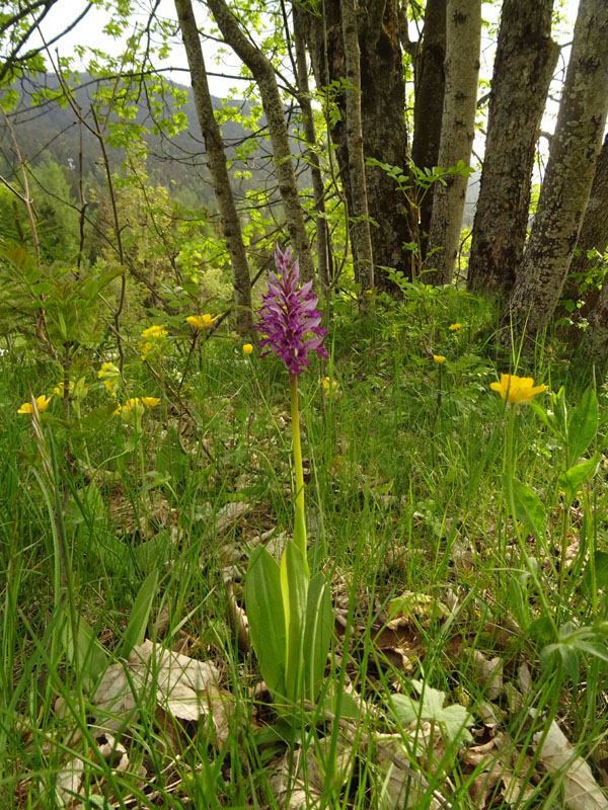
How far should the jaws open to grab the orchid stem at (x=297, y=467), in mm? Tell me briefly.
roughly 4 mm
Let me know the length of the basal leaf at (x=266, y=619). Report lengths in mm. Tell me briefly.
around 100 mm
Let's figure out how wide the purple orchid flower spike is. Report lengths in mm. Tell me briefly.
Close to 43 mm.
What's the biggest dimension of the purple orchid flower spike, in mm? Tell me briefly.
Approximately 91 mm.
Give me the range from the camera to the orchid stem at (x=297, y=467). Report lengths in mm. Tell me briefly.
Roughly 359 mm.
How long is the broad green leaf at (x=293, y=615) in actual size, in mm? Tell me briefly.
Roughly 106 mm.
